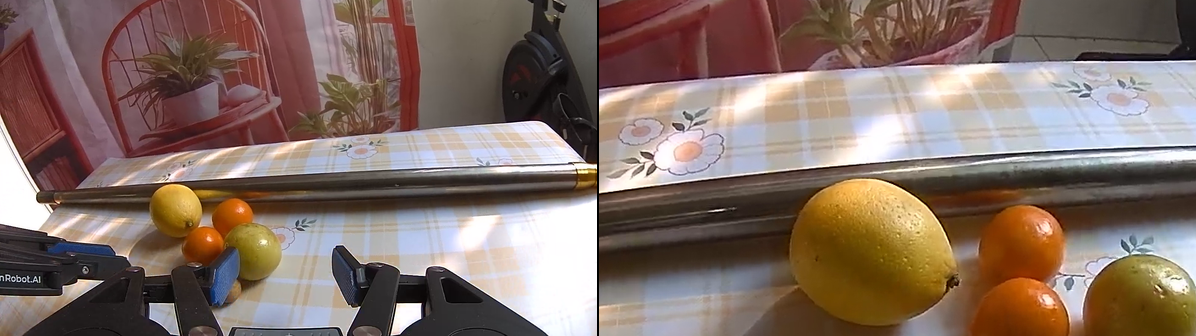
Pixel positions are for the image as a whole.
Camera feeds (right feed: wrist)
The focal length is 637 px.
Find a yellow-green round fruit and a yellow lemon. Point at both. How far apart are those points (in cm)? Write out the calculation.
Yellow-green round fruit: pixel (1142, 310), depth ≈ 23.5 cm
Yellow lemon: pixel (870, 251), depth ≈ 22.2 cm
Difference in the image plane ≈ 10.3 cm
Depth difference = 23.5 - 22.2 = 1.3 cm
Straight-line distance = √(difference in the image plane² + depth difference²) = √(10.3² + 1.3²) = 10.4 cm
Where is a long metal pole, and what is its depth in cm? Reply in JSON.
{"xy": [1077, 172], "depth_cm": 30.2}
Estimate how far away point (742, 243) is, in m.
0.27
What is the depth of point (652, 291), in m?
0.25
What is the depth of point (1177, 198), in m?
0.34
